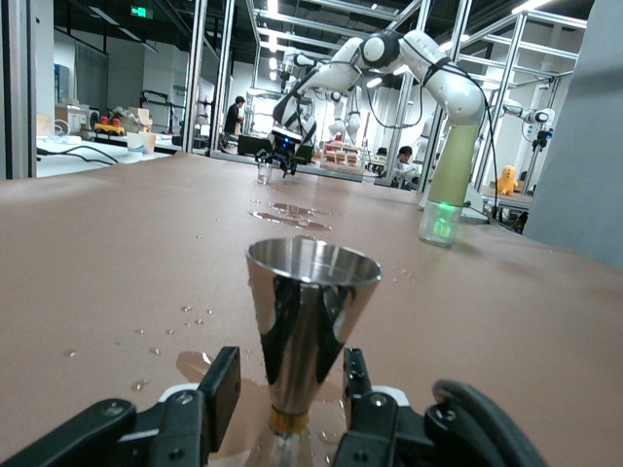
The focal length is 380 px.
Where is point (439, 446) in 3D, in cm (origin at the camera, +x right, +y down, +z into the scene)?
(3.4, 5.7, 10.2)

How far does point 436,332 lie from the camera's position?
1.203ft

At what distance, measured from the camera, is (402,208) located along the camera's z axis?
3.917ft

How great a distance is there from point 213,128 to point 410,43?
150.4 cm

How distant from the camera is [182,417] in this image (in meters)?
0.106

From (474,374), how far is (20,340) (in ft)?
1.081

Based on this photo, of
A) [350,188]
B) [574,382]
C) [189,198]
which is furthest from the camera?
[350,188]

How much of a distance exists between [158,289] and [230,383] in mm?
234

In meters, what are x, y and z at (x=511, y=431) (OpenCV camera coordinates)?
(0.048, 0.047, 0.091)

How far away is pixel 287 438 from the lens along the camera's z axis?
145 mm

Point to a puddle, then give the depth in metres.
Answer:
[195,366], 0.251 metres

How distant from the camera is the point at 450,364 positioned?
0.311 metres

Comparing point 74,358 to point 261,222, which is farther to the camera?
point 261,222

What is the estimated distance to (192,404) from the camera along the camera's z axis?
0.114 meters

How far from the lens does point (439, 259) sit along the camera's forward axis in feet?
2.114

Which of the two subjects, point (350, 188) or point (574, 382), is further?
point (350, 188)

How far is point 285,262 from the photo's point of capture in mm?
146

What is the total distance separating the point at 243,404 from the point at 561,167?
2042mm
